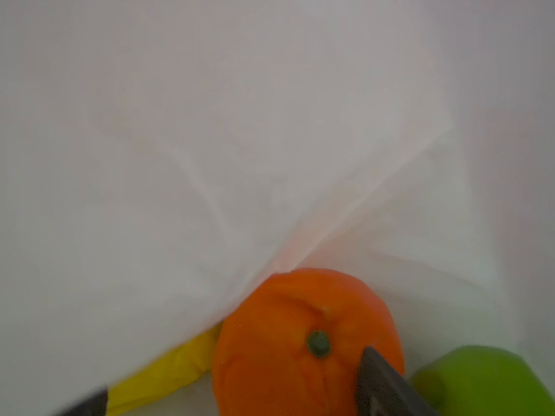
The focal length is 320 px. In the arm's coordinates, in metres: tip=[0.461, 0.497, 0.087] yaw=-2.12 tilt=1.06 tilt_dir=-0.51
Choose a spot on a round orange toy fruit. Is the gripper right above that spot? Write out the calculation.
Round orange toy fruit: pixel (288, 357)
Where the gripper would land: (230, 373)
Offset right in the image ≈ 0.019 m
Offset up in the image ≈ 0.003 m
Image right, in the arm's axes = (cos(yaw), sin(yaw)) = (cos(-2.12), sin(-2.12)) = (-0.522, -0.853)
Image up, in the arm's axes = (-sin(yaw), cos(yaw)) = (0.853, -0.522)
Move = offset right × image right + offset up × image up = 0.019 × (-0.522, -0.853) + 0.003 × (0.853, -0.522) = (-0.007, -0.018) m
Target = tip + move = (0.461, 0.497) + (-0.007, -0.018) = (0.454, 0.479) m
Distance to move = √((-0.007)² + (-0.018)²) = 0.019 m
Lined up (within 0.02 m)? 0.019 < 0.02, so yes
